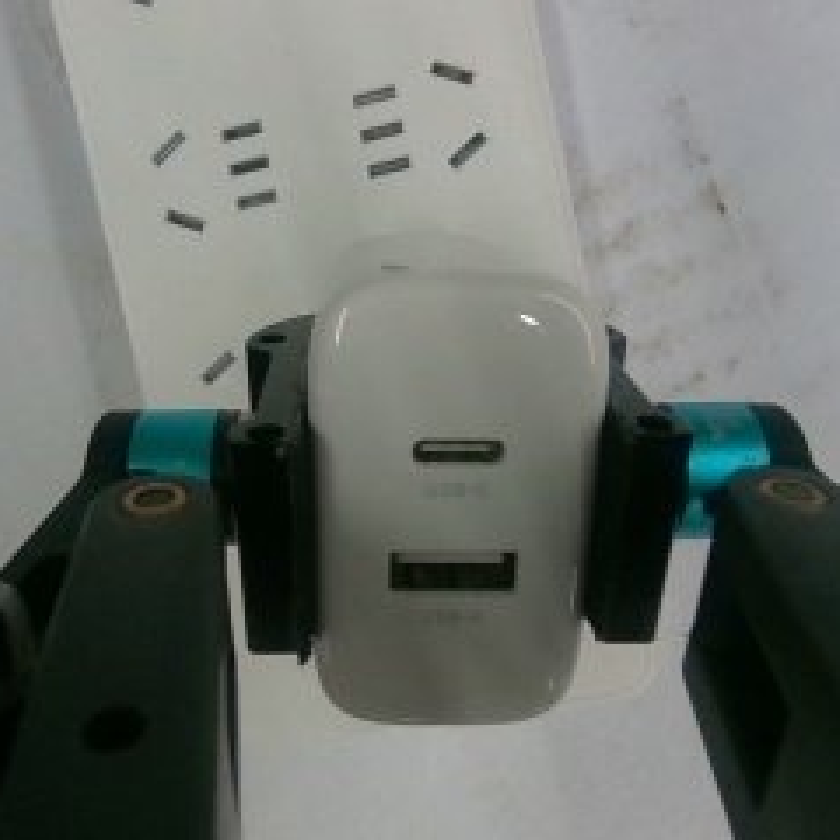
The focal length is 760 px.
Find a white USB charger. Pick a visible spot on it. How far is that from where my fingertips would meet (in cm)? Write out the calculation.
Where the fingertips would meet: pixel (426, 463), depth ≈ 11.2 cm
White USB charger: pixel (449, 351), depth ≈ 8.7 cm
Forward = object depth - fingertip depth = 8.7 - 11.2 = -2.5 cm
Right of the fingertips ≈ 0.1 cm
Down from the fingertips ≈ -1.4 cm
Total distance = √(forward² + right² + down²) = √((-2.5)² + 0.1² + (-1.4)²) = 2.9 cm
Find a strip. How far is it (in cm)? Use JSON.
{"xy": [327, 159], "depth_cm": 13.8}
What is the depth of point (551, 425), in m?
0.089
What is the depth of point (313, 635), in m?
0.099
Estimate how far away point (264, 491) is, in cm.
8.4
